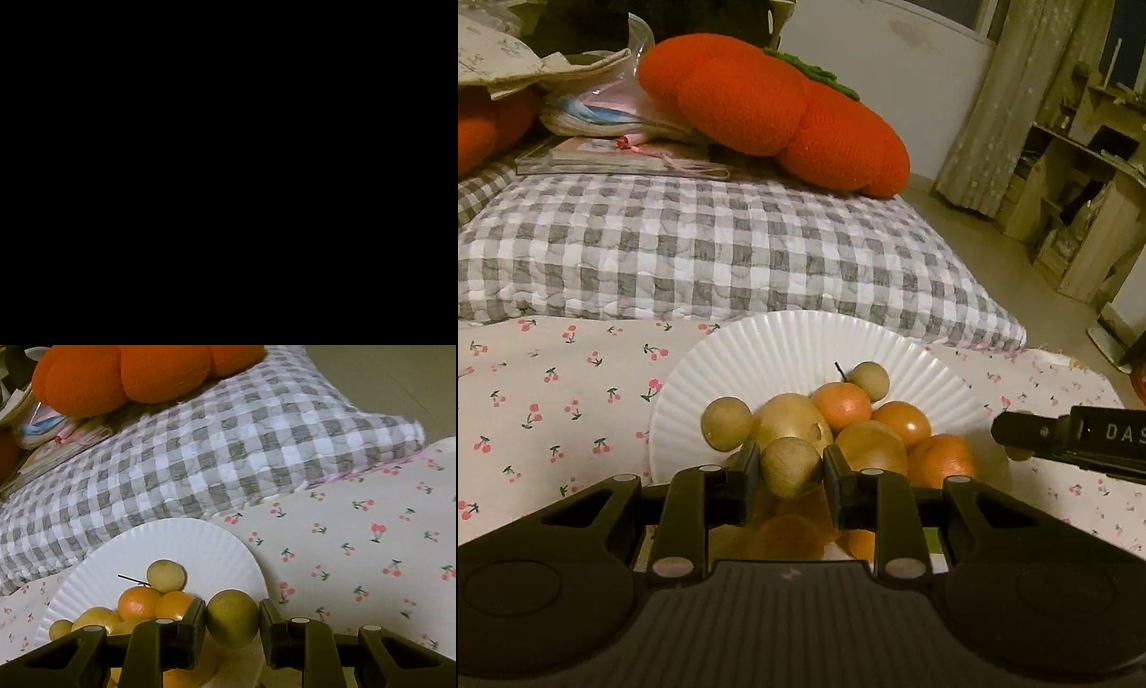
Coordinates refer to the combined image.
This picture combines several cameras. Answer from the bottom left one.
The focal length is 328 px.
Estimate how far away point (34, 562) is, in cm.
36.1
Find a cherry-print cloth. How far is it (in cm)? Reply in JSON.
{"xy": [432, 540], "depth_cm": 21.1}
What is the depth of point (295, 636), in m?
0.099
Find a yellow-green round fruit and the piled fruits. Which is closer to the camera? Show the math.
Yellow-green round fruit: pixel (233, 624), depth ~ 13.0 cm
Piled fruits: pixel (142, 606), depth ~ 22.4 cm
Comparison: 13.0 < 22.4
Closer to the camera: yellow-green round fruit
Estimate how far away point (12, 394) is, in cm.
61.6
